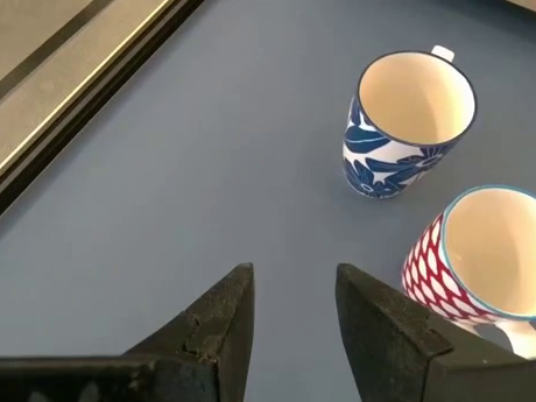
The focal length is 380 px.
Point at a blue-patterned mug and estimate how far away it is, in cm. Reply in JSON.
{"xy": [413, 110], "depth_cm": 29.6}
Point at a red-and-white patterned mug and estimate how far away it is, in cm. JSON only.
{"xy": [493, 269], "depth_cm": 28.4}
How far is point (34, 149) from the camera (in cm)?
35.7
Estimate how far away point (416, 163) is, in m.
0.267
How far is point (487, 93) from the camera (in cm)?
38.9
